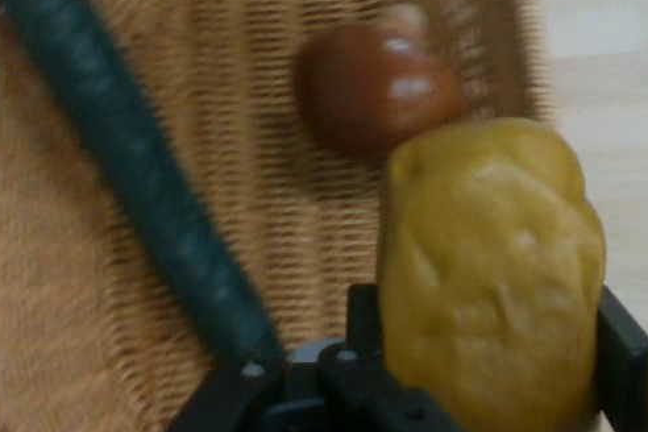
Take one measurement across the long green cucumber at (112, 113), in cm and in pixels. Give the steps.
Real span ≈ 3.2 cm
Edges: (78, 132), (144, 97)
Apparent span = sqrt((144 - 78)^2 + (132 - 97)^2) = 75 px
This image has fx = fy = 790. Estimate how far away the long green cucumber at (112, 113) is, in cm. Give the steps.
Distance = focal length * real span / apparent span = 790 * 3.2 / 75 = 33.7 cm
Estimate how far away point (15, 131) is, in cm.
38.6
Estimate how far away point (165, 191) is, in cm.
34.7
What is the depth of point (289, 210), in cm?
39.0
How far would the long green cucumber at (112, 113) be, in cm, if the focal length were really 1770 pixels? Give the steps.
Distance = focal length * real span / apparent span = 1770 * 3.2 / 75 = 75.5 cm
